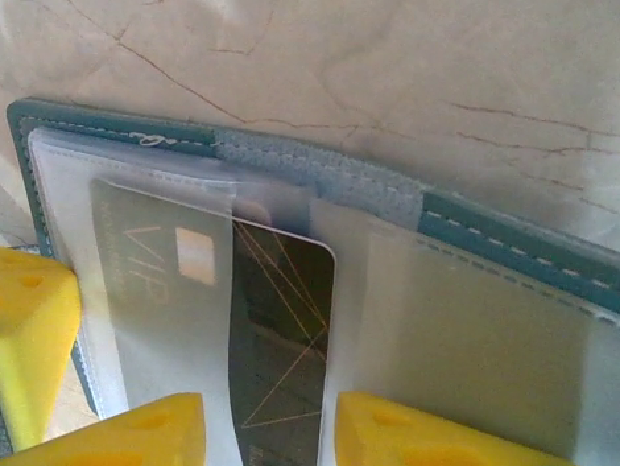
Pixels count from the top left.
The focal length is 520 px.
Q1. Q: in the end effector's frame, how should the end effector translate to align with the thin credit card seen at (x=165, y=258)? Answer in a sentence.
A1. You'd go 2.0 centimeters left and 2.1 centimeters up.

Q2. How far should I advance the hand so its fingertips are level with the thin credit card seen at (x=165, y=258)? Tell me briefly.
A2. 2.2 centimeters ahead.

